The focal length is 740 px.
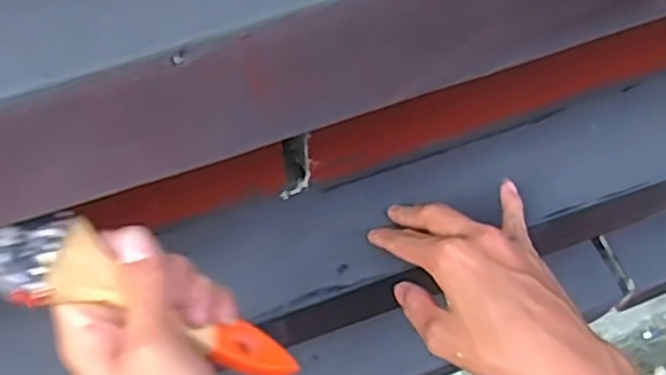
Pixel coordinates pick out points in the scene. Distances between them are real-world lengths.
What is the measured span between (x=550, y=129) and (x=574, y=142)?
20 mm

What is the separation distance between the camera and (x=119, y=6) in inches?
10.13

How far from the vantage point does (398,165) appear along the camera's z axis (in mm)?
554

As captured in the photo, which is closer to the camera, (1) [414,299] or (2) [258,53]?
(2) [258,53]

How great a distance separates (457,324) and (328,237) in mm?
134

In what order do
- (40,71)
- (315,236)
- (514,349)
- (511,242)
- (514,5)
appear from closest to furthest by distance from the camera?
(40,71) < (514,5) < (514,349) < (511,242) < (315,236)

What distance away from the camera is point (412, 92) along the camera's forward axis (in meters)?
0.322

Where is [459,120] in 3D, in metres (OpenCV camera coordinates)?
(0.092, -0.049, 0.543)

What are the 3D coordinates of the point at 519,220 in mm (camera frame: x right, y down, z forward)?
(124, 22, 494)

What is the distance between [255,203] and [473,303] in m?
0.189

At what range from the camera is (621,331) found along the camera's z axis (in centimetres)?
110.4

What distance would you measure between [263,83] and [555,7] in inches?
5.08

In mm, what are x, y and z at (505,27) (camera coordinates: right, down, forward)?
(71, -66, 311)

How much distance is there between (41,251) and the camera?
0.322 m

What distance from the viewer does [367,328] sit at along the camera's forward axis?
766mm

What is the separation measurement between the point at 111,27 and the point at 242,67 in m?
0.046

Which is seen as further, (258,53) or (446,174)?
(446,174)

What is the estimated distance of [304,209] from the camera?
541 mm

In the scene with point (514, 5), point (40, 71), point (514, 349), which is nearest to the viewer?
point (40, 71)

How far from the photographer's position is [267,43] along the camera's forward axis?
0.261 meters

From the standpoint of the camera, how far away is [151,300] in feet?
1.046

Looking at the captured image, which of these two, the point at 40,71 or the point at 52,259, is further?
the point at 52,259

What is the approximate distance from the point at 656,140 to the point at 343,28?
0.385m
